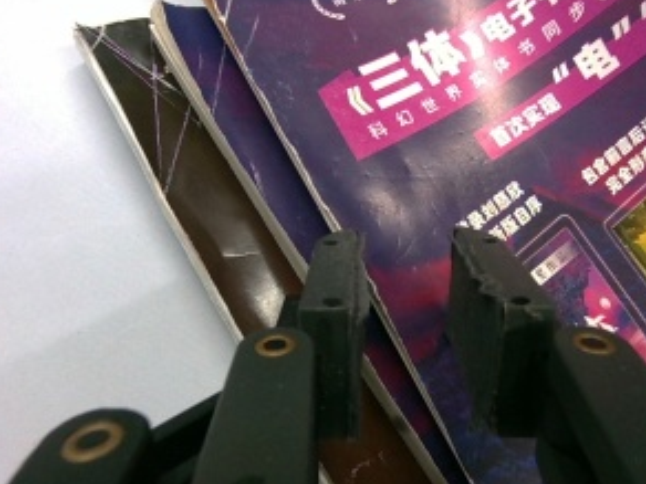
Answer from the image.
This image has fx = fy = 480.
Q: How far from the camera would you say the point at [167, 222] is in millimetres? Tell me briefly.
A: The camera is 136 mm from the point at [167, 222].
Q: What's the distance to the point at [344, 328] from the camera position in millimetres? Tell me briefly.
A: I'd say 73 mm.
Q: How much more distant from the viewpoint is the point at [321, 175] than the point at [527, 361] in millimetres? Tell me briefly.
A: Depth difference is 63 mm.
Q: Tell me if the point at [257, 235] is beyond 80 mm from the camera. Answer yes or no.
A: Yes.
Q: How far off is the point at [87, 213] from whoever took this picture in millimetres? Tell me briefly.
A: 134 mm, roughly.
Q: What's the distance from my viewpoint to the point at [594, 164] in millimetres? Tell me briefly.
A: The camera is 142 mm from the point at [594, 164].
